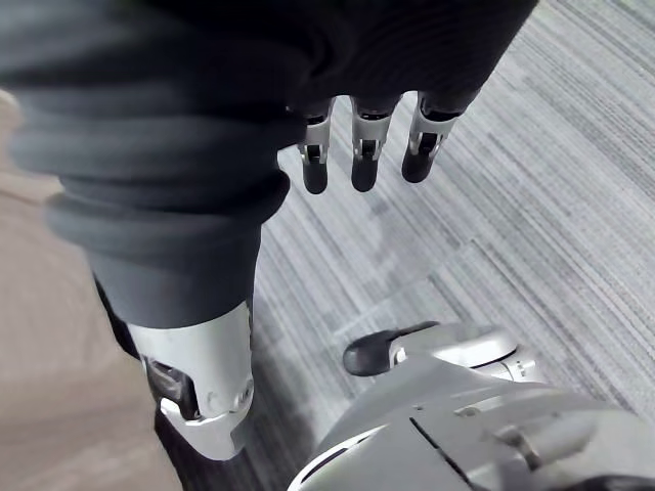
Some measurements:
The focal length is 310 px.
Input: Pick the farther one: pixel (23, 423) or pixel (338, 184).
Output: Pixel (338, 184).
Input: whats closer to the camera pixel (388, 247) or pixel (462, 446)
Output: Pixel (462, 446).
Input: Please give distance of pixel (309, 239) from pixel (338, 184).
Output: 5.2 inches.
Input: Where along the depth axis is pixel (309, 239), counting from the camera?
Output: 25.2 inches.
Input: How far into the scene is pixel (638, 319), counting from the camera?
Output: 19.3 inches.
